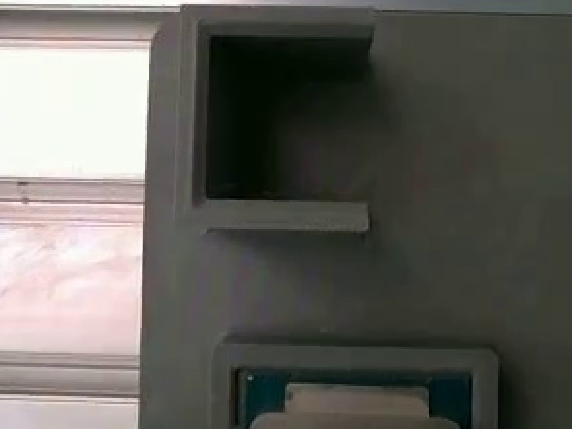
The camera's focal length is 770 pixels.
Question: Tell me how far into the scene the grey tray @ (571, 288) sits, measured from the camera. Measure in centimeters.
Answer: Roughly 16.6 cm from the viewpoint.

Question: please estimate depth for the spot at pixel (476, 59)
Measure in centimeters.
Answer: Approximately 16.8 cm.

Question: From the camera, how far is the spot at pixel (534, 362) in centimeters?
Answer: Around 16.6 cm.

